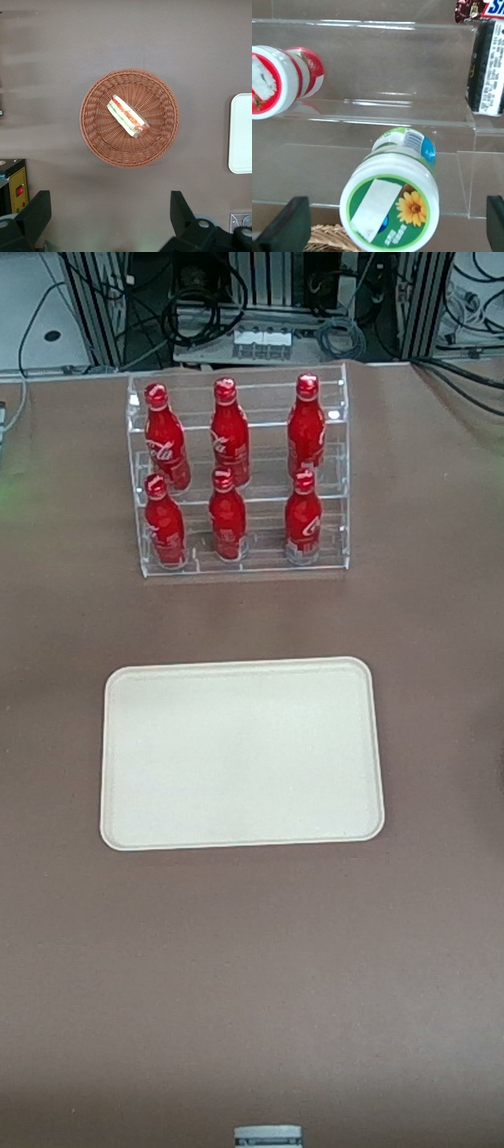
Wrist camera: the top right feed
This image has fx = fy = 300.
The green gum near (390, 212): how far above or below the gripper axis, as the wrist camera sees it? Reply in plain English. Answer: It's 9 mm down.
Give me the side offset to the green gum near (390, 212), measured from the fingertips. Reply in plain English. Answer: 5 mm left, approximately.
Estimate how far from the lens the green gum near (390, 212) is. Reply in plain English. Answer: I'd estimate 160 mm.
